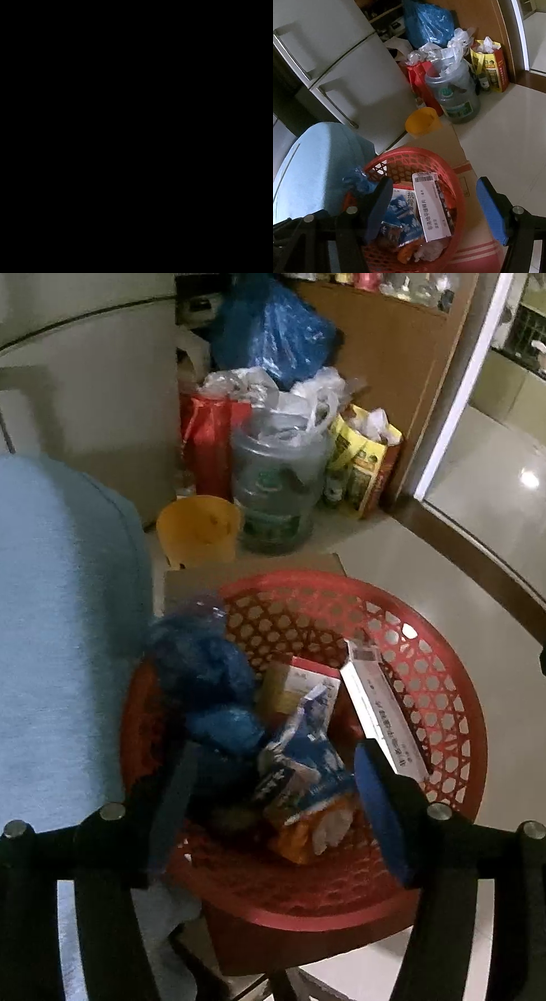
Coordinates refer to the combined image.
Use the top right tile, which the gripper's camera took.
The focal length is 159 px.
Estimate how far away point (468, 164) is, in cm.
36.8
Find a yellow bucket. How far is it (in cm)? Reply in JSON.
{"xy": [421, 122], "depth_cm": 91.9}
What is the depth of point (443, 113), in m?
1.090
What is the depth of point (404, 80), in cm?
100.8
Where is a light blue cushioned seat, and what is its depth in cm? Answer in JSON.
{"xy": [319, 171], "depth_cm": 29.0}
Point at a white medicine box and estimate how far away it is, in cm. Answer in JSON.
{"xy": [433, 210], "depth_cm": 22.9}
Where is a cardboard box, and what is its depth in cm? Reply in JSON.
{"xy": [472, 241], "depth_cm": 24.0}
